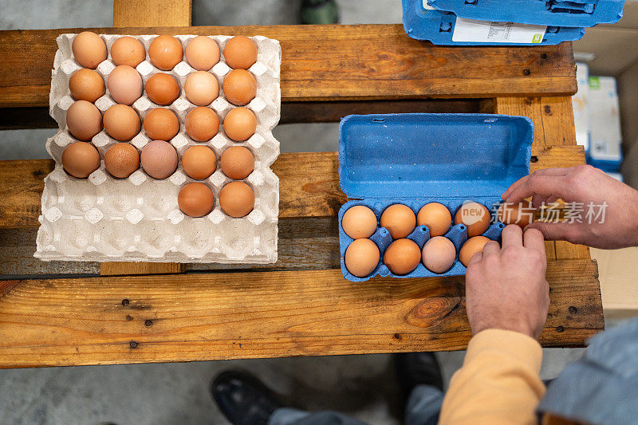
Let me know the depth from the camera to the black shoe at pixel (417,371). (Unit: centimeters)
About 92.3 centimetres.
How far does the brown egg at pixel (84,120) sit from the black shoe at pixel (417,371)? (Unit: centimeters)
About 67.0 centimetres.
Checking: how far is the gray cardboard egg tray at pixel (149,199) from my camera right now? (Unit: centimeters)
About 66.8 centimetres.
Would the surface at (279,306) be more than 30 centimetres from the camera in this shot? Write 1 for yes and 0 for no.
1
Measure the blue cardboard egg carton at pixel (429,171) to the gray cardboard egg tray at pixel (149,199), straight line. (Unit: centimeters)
About 36.9 centimetres.
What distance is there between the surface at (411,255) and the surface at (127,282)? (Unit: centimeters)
About 36.7 centimetres.
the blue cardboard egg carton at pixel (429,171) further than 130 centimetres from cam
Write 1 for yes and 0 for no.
0
